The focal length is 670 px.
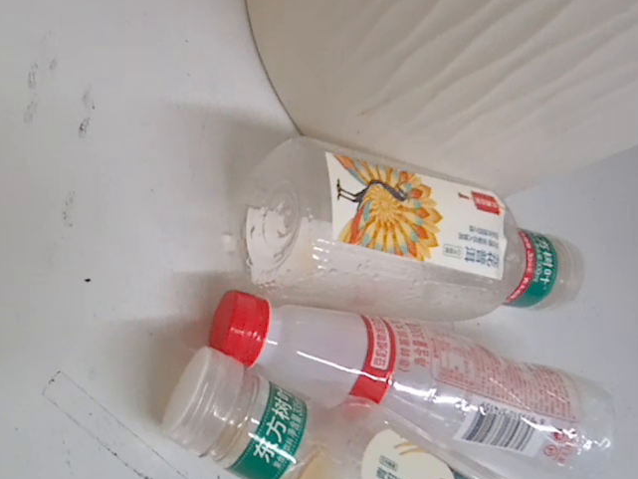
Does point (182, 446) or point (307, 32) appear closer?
point (182, 446)

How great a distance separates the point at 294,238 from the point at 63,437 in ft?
0.405

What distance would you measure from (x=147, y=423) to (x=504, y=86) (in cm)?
20.1

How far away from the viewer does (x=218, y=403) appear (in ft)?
0.838

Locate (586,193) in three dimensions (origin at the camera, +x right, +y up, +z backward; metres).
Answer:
(0.181, 0.025, -0.524)

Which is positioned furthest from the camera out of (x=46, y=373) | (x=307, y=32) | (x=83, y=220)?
(x=307, y=32)

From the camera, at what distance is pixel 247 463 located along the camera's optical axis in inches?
10.17

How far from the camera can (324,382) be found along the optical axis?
294 millimetres

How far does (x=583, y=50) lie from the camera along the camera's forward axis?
0.288m

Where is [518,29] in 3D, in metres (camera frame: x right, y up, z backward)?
(0.072, 0.073, -0.289)

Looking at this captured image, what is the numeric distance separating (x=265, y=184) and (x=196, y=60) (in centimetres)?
8.3

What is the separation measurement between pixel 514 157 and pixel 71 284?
0.215m

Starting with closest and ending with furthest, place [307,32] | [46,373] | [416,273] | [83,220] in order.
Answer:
1. [46,373]
2. [83,220]
3. [416,273]
4. [307,32]

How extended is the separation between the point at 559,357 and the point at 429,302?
15.6 centimetres

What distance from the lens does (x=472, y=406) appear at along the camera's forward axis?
313mm

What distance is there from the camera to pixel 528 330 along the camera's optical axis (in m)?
0.439

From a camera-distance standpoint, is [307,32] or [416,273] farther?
[307,32]

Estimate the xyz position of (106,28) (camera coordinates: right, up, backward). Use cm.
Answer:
(-10.5, 9.5, -32.4)

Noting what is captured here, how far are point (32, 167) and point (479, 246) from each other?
0.684ft

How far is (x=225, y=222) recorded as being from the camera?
330 mm

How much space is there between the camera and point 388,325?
31.7 cm

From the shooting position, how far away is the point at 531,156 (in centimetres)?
34.7

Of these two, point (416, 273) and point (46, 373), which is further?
point (416, 273)
